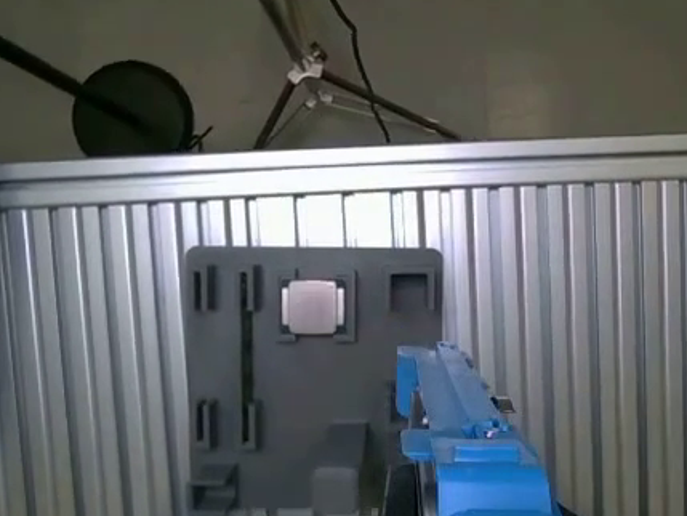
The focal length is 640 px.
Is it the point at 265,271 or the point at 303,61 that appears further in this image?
the point at 303,61

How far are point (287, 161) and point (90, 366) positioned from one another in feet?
0.76

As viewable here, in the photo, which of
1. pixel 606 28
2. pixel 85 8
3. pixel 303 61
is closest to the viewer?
pixel 303 61

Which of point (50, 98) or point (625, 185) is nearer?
point (625, 185)

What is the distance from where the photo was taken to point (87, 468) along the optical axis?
53.0 centimetres

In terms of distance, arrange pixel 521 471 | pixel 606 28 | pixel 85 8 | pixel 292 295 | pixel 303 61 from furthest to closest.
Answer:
pixel 85 8, pixel 606 28, pixel 303 61, pixel 292 295, pixel 521 471

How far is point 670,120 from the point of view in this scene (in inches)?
50.18

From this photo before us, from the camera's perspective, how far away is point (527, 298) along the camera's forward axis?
1.677 ft

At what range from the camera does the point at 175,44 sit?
1365 mm

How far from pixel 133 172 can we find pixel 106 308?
11.2 centimetres

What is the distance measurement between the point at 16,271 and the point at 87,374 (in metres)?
0.10

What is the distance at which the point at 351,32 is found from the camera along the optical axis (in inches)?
52.36

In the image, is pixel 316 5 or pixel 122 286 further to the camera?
pixel 316 5

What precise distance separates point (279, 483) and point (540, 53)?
3.591 feet

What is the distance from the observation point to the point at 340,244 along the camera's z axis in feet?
1.71

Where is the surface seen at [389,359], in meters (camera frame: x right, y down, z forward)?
(0.038, 0.083, 0.510)

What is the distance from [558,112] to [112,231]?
3.366 feet

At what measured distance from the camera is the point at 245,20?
135.4 centimetres

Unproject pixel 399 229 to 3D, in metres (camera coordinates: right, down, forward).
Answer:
(0.046, -0.022, 0.519)

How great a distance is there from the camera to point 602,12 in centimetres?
129.8

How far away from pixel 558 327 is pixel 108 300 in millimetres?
369

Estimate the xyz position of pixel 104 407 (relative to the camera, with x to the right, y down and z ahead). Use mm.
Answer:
(-194, 123, 530)

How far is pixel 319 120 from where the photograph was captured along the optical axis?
129.6cm
